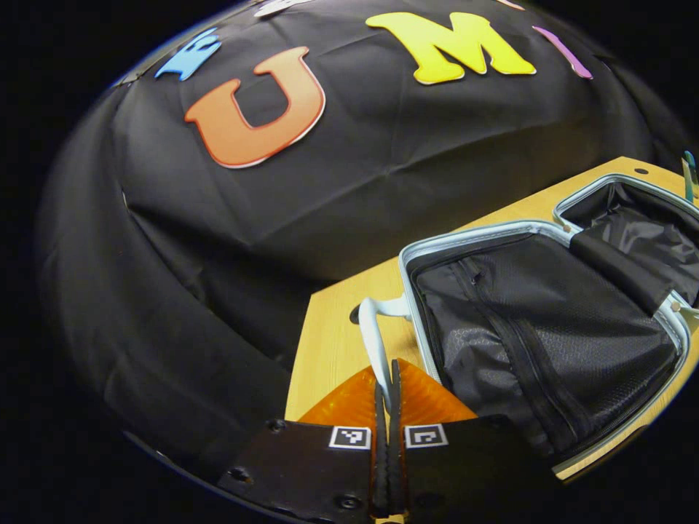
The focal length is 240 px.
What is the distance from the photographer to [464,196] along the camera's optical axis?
1.334ft

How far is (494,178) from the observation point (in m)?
0.380

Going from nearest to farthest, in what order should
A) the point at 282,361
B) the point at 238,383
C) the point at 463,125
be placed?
the point at 463,125
the point at 238,383
the point at 282,361

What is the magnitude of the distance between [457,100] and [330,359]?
0.568 meters

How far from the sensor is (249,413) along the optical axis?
40.3 centimetres

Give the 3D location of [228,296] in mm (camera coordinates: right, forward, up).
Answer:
(-297, 500, -91)

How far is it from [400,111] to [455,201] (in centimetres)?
23.2

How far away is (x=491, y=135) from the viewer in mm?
329

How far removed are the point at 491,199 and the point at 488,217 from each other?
4.6 centimetres

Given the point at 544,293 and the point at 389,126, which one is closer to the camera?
the point at 544,293

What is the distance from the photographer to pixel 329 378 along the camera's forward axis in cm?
29.1

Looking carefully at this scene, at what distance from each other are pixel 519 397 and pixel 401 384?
0.097m

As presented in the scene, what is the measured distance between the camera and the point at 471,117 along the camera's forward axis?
0.317m

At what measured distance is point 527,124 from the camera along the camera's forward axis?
29.8cm

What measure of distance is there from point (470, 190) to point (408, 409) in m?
0.455

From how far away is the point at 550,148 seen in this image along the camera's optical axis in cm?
31.8

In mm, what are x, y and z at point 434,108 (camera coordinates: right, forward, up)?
(140, 318, 327)

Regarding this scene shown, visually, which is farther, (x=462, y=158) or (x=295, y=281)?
(x=295, y=281)

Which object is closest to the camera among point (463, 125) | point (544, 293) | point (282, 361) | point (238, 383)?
point (544, 293)

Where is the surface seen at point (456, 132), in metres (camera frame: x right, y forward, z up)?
(0.188, 0.339, 0.282)

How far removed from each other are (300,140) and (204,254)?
0.342 metres

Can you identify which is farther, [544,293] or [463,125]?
[463,125]

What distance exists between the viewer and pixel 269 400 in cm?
45.6
